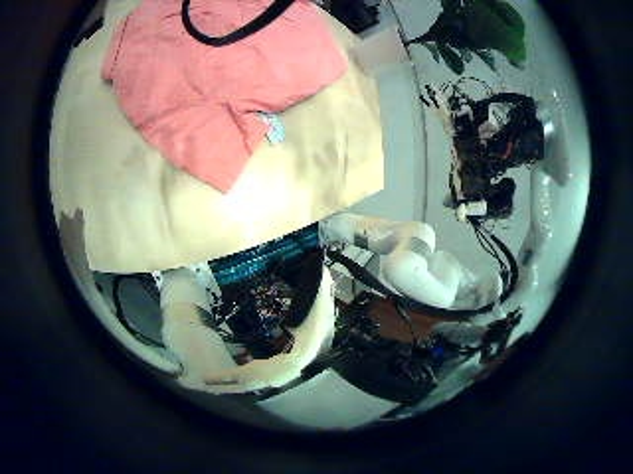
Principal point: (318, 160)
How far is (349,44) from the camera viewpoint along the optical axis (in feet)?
1.763

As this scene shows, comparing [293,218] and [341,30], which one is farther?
[341,30]

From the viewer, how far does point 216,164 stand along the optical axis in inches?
8.50

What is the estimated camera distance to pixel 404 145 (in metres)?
1.009

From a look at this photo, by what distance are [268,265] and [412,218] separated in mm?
1099

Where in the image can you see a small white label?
(271, 127)

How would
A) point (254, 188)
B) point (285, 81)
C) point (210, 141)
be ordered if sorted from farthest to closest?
point (285, 81) → point (254, 188) → point (210, 141)

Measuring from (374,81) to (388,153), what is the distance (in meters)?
0.593

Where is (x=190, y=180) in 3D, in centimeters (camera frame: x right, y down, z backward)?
(-21.0, 3.4, -19.7)

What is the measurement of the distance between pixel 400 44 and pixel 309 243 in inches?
30.45

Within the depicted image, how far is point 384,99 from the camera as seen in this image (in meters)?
1.066

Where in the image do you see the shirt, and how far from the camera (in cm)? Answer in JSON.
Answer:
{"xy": [218, 79], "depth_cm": 22.2}

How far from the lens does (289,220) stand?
1.087ft

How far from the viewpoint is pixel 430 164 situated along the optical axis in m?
0.894

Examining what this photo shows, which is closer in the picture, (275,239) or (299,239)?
(275,239)

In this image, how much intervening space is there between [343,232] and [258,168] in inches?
11.72

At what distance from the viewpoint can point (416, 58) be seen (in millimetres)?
847

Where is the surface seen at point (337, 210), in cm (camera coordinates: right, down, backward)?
(5.8, 15.6, -45.0)

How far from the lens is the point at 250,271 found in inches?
11.58
